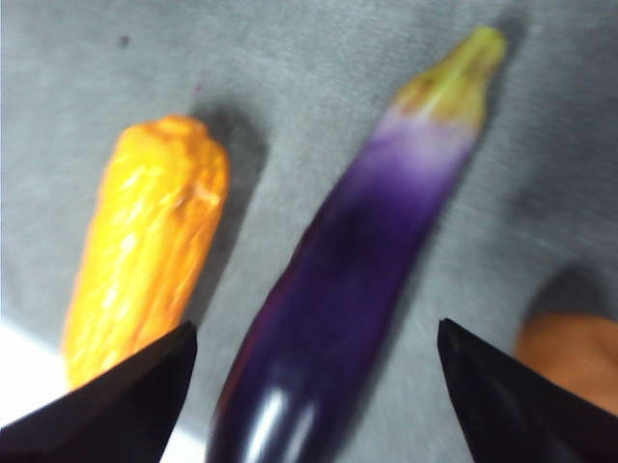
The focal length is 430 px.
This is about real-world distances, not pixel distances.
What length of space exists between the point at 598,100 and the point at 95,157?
21.8cm

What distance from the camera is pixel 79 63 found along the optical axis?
211 mm

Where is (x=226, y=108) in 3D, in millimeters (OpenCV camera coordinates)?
(-40, -54, 194)

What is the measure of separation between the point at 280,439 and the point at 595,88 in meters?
0.164

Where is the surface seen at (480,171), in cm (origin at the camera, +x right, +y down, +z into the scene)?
(6.4, -2.3, 17.0)

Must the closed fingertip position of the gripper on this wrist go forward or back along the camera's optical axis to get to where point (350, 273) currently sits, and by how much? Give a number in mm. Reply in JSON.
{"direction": "forward", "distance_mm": 36}

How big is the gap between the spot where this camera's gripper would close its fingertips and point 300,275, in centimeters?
4.2

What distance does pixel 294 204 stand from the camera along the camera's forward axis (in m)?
0.190

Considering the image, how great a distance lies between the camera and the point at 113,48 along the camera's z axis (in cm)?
20.6

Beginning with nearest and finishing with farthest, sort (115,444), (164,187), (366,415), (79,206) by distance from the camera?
(115,444), (164,187), (366,415), (79,206)

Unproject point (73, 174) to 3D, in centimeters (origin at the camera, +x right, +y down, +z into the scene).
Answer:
(-12.1, -2.8, 21.8)

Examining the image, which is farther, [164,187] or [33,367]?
[33,367]

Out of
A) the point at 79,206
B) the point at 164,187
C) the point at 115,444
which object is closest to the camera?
the point at 115,444

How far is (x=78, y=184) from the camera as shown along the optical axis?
0.714 feet

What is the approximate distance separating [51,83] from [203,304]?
134mm

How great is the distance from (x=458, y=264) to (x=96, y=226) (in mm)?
143

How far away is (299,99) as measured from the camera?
7.30 inches

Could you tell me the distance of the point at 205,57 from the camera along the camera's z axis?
0.194 meters

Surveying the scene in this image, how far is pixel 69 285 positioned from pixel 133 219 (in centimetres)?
9.1

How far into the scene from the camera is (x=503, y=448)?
8.8 cm

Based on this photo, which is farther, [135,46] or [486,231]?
[135,46]

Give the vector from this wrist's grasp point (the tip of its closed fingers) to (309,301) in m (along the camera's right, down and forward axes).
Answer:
(-0.004, -0.004, 0.033)

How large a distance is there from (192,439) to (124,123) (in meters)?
0.158

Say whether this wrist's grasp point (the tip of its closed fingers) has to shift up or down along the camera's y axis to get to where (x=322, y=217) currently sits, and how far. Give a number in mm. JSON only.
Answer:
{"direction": "up", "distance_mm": 35}

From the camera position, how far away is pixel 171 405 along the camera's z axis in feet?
0.346

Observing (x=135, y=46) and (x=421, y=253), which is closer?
(x=421, y=253)

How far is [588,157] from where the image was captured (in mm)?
161
